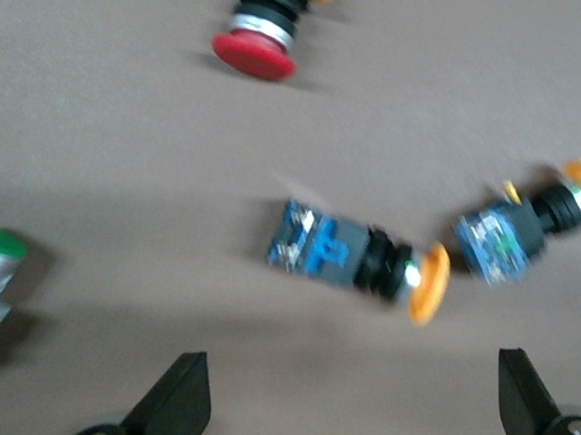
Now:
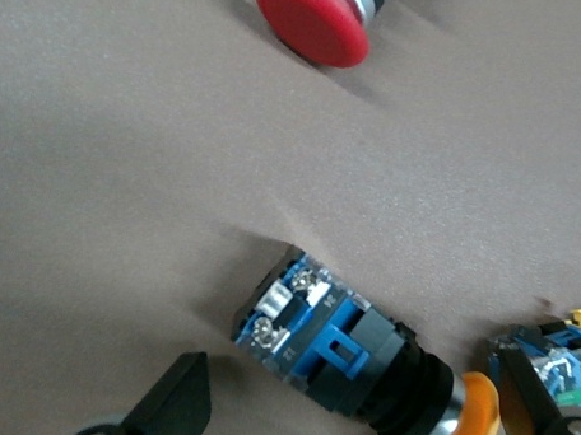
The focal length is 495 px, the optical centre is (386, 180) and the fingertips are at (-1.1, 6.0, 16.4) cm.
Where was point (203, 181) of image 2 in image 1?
[226, 176]
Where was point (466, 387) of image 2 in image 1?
[426, 255]
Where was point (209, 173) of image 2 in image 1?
[228, 171]
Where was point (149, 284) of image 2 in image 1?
[216, 249]
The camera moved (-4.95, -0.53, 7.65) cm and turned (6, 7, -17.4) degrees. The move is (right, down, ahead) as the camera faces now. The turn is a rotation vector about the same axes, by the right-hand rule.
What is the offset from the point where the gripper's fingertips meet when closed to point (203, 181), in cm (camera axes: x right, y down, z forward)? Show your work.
Match in image 1: (226, 176)
Lens distortion: small
Without the rotation = (226, 176) rotated by (-6, -7, 17.4) degrees = (158, 169)
Parallax in x = 158 - 203 = -45 px
Pixels from centre = 158 - 386 = -228 px
Depth = (focal length * move right - pixels from centre * move ahead) / parallax = (495 * (-4.95) - (-228) * 7.65) / (-45) = (-2450.25 - (-1744.2)) / (-45) = -706.05 / (-45) = 15.7 cm
Right of the camera = (x - centre x) * depth / focal length = (203 - 386) * 15.7 / 495 = -5.8 cm
Down from the camera = (y - centre y) * depth / focal length = (181 - 180) * 15.7 / 495 = 0.0 cm
From the fingertips = (right, down, depth) - fingertips = (-5.8, 0.0, 15.7) - (-1.1, 6.0, 16.4) = (-4.7, -6.0, -0.7) cm
If I closed now, would that point be between the fingertips? no
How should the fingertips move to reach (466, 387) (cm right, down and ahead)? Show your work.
Match in image 1: (426, 255)
Lens distortion: small
Without the rotation = (426, 255) rotated by (-6, -7, 17.4) degrees = (334, 308)
Parallax in x = 334 - 466 = -132 px
Pixels from centre = 334 - 386 = -52 px
Depth = (focal length * move right - pixels from centre * move ahead) / parallax = (495 * (-4.95) - (-52) * 7.65) / (-132) = (-2450.25 - (-397.8)) / (-132) = -2052.45 / (-132) = 15.5 cm
Right of the camera = (x - centre x) * depth / focal length = (466 - 386) * 15.5 / 495 = 2.5 cm
Down from the camera = (y - centre y) * depth / focal length = (387 - 180) * 15.5 / 495 = 6.5 cm
From the fingertips = (right, down, depth) - fingertips = (2.5, 6.5, 15.5) - (-1.1, 6.0, 16.4) = (3.6, 0.5, -0.9) cm
If I closed now, would that point be between the fingertips? maybe
